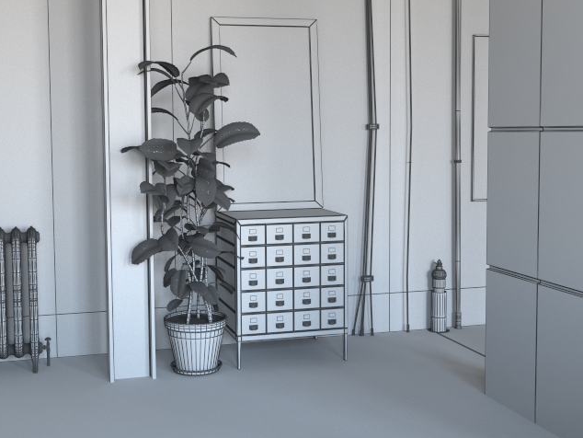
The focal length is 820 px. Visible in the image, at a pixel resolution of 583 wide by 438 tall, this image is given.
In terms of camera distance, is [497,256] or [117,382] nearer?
[497,256]

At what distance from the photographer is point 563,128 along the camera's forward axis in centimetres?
426

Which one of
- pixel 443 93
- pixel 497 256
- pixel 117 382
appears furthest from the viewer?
pixel 443 93

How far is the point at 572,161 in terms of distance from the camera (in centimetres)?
419

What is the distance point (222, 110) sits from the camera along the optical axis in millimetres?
5922

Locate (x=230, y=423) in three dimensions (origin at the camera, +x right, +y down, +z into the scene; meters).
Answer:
(-0.34, 1.13, 4.54)

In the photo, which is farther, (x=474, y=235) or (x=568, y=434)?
(x=474, y=235)

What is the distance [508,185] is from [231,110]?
2.15 meters

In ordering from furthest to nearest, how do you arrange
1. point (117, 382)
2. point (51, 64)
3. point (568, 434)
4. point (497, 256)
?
point (51, 64), point (117, 382), point (497, 256), point (568, 434)

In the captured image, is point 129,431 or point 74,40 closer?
point 129,431

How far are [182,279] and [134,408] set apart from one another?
2.81ft

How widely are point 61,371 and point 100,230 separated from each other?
102 cm

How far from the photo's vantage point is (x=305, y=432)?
14.5ft

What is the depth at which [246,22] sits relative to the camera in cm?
595

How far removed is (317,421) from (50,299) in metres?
2.27

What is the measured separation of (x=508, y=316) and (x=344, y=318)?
4.27 ft

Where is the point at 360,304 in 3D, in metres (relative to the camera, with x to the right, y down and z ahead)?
(0.54, 0.67, 6.51)

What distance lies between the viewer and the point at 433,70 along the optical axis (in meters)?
6.50

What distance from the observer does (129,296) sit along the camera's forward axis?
5.29 m

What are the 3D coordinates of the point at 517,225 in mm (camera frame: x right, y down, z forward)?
(1262, 36, 4672)

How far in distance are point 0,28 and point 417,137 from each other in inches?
128

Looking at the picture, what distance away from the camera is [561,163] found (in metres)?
4.27

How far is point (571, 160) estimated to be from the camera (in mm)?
4195
